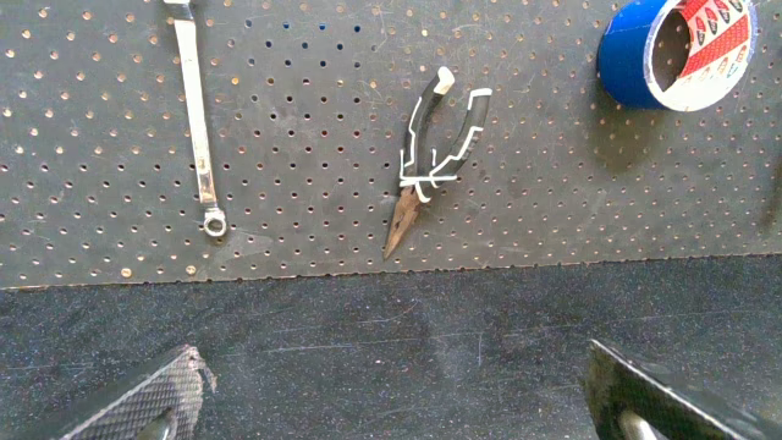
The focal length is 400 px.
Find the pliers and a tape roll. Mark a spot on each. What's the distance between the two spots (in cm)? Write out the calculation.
Pliers: pixel (424, 172), depth ≈ 33.4 cm
Tape roll: pixel (677, 44), depth ≈ 32.1 cm
Offset across the image ≈ 23.0 cm
Depth offset = 33.4 − 32.1 = 1.3 cm
Distance = √(offset across the image² + depth offset²) = √(23.0² + 1.3²) = 23.0 cm
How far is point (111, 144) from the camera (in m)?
0.295
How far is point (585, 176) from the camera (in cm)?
36.6
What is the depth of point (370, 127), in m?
0.320
